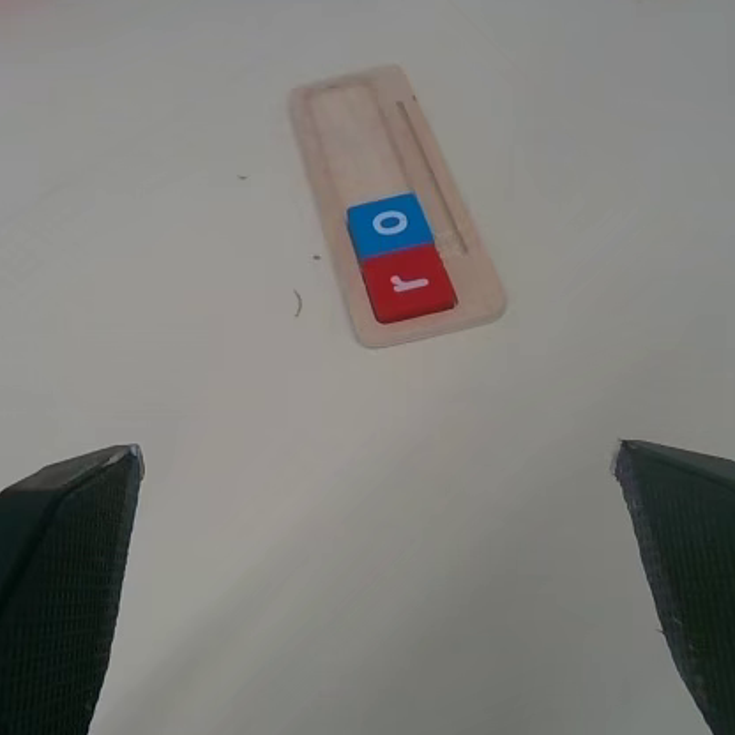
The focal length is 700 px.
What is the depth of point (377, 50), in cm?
36.1
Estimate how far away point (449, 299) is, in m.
0.27
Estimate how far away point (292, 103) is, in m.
0.35
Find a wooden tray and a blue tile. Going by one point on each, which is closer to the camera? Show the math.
Wooden tray: at (363, 129), depth ≈ 33.0 cm
Blue tile: at (389, 223), depth ≈ 29.5 cm
Compare the depths: 29.5 < 33.0
Closer to the camera: blue tile
